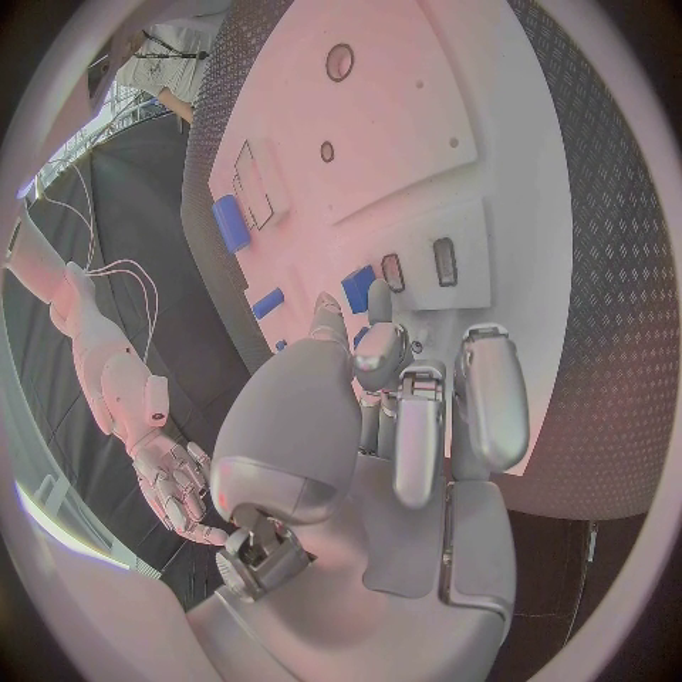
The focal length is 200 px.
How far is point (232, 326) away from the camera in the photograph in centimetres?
48.6

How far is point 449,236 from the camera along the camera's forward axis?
0.309 feet

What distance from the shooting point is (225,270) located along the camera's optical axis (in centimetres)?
35.4

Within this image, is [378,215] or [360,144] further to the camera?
[378,215]

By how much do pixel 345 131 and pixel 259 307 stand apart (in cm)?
16.1

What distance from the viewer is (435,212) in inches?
3.70

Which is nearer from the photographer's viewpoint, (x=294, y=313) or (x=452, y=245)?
(x=452, y=245)

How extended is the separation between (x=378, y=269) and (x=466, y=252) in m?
0.062

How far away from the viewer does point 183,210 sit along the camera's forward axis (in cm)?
37.1

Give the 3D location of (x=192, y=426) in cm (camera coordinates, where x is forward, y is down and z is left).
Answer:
(80.0, 35.7, 79.7)

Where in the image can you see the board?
(426, 128)

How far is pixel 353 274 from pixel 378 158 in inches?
2.55

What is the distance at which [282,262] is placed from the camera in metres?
0.211

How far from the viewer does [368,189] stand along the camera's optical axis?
4.28 inches

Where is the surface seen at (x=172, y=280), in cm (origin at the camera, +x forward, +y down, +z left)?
(77.2, -26.2, 91.1)

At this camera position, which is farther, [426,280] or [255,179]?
[255,179]

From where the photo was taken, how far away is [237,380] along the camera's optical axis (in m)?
1.079

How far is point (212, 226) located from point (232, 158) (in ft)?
0.572
